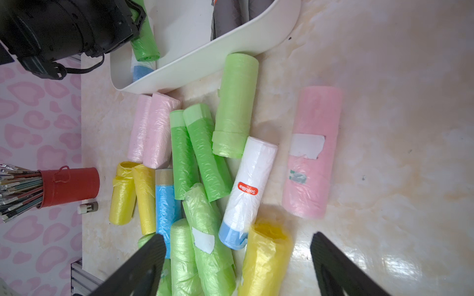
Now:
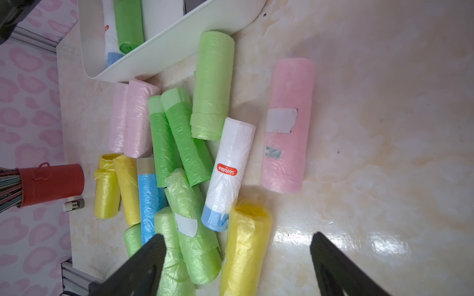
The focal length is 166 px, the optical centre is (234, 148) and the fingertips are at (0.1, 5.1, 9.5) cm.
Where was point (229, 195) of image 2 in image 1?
[249, 215]
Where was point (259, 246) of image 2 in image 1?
[278, 269]
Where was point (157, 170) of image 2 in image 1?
[175, 182]
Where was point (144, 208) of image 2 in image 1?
[160, 218]
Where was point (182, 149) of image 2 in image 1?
[202, 164]
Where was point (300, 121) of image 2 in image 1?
[327, 147]
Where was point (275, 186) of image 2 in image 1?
[299, 211]
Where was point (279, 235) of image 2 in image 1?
[298, 258]
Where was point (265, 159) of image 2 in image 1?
[288, 182]
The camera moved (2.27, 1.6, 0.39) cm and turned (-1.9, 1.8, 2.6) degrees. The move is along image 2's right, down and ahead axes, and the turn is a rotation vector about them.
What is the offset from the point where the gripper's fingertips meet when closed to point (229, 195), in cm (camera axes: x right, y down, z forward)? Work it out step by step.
Same point in image 1: (249, 215)
Lens distortion: small
Without the rotation = (249, 215) rotated by (1.9, -1.8, -2.6) degrees = (246, 208)
Parallax in x = 246 - 229 = 17 px
Pixels from centre = 246 - 234 = 12 px
Depth = (focal length × move right - pixels from centre × move ahead) / parallax = (166 × 2.27 - 12 × 0.39) / 17 = (376.82 - 4.68) / 17 = 372.14 / 17 = 21.9 cm
Right of the camera ≈ -0.7 cm
Down from the camera ≈ 5.8 cm
Offset = (right, down, depth) - fingertips = (-0.7, 5.8, 21.9) - (0.1, 5.1, 9.5) = (-0.8, 0.7, 12.4) cm
Is that point where the fingertips would close? no
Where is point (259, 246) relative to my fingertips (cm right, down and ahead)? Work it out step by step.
Same point in image 1: (278, 269)
Lens distortion: small
Without the rotation = (278, 269) rotated by (1.9, -1.8, -2.6) degrees = (277, 258)
Parallax in x = 277 - 259 = 18 px
Pixels from centre = 277 - 234 = 43 px
Depth = (focal length × move right - pixels from centre × move ahead) / parallax = (166 × 2.27 - 43 × 0.39) / 18 = (376.82 - 16.77) / 18 = 360.05 / 18 = 20.0 cm
Right of the camera ≈ 2.9 cm
Down from the camera ≈ 11.0 cm
Offset = (right, down, depth) - fingertips = (2.9, 11.0, 20.0) - (0.1, 5.1, 9.5) = (2.8, 5.9, 10.5) cm
Is that point where the fingertips would close? no
